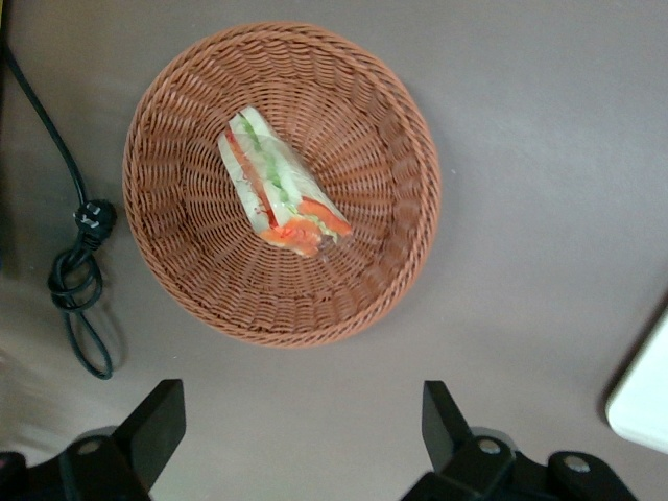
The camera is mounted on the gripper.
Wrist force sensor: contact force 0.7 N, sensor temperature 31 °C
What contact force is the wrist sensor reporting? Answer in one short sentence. The wrist sensor reports a contact force of 0.7 N.
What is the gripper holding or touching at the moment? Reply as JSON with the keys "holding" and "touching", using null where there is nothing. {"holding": null, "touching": null}
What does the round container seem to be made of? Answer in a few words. Woven wicker
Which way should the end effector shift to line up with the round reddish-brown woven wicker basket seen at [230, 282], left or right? Left.
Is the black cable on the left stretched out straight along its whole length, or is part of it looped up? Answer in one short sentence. Part of the black cable is looped up.
